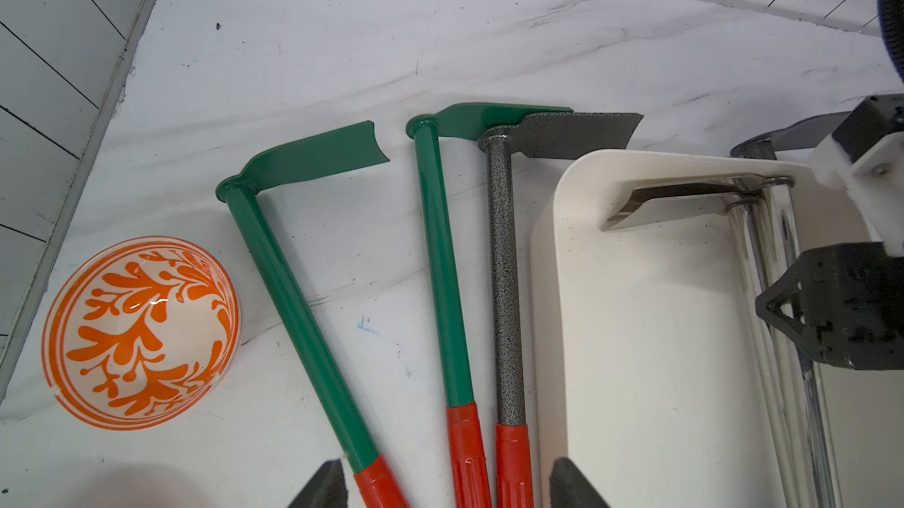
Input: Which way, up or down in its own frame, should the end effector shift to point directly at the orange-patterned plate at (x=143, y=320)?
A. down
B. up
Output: A
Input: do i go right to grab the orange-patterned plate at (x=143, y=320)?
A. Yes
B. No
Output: B
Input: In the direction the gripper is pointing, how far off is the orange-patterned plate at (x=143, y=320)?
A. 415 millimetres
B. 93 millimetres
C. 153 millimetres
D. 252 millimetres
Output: C
